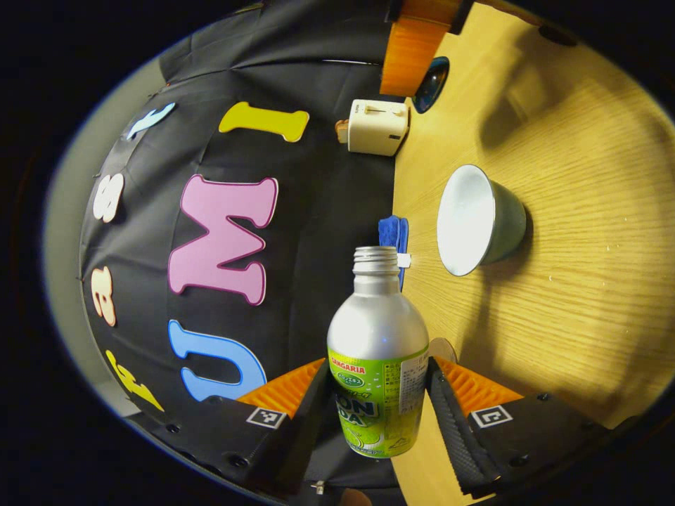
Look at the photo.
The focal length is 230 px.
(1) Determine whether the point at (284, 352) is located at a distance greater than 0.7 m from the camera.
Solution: Nope
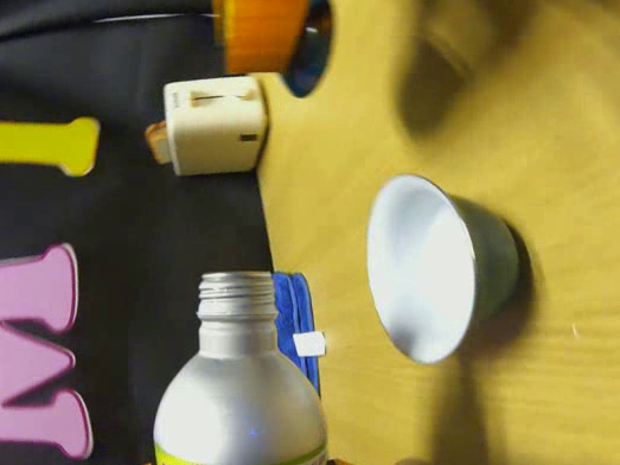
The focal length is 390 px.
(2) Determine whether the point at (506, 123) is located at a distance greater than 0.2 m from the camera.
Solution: Nope
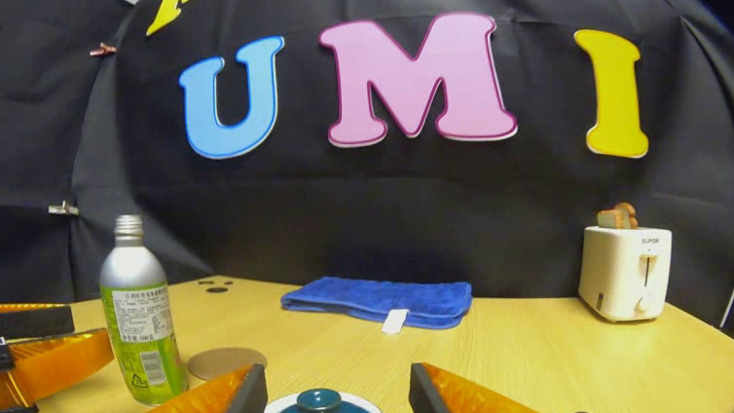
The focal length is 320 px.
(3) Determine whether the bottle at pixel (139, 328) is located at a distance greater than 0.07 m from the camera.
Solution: Yep
